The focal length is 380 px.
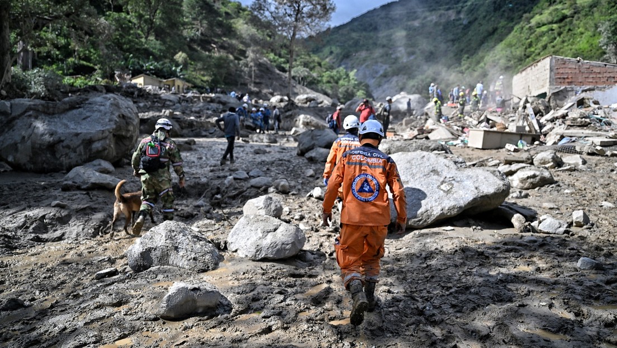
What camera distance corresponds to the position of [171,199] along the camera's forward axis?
5574mm

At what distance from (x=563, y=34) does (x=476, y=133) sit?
25503 millimetres

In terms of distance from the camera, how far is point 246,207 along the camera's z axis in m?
5.92

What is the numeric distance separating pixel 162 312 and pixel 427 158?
4.51 meters

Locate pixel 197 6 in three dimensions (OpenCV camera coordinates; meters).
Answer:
(-12.76, -19.15, 44.00)

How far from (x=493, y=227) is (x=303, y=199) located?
124 inches

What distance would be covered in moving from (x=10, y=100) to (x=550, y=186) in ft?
33.3

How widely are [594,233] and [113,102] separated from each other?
8.70 m

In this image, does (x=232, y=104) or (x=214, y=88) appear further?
(x=214, y=88)

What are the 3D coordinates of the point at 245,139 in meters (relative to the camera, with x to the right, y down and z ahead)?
(-2.21, -1.21, 13.54)

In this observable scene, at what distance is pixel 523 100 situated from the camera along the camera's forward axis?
14.4m

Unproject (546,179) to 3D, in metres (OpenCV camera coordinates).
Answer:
(4.14, 0.09, 6.68)

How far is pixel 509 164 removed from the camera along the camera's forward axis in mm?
7934

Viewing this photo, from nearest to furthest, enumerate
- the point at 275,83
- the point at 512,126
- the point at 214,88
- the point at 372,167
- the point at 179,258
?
the point at 372,167 < the point at 179,258 < the point at 512,126 < the point at 214,88 < the point at 275,83

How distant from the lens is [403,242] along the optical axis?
4.96m

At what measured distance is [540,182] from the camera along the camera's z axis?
6.67 meters

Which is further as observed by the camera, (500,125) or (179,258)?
(500,125)

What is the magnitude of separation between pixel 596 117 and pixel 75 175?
44.6 feet

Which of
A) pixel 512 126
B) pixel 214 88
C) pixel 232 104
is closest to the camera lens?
pixel 512 126

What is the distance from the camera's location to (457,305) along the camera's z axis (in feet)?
10.5

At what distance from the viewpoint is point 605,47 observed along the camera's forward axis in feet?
75.9

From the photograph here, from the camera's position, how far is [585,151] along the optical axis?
8.82 meters

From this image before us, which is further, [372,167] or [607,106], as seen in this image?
[607,106]
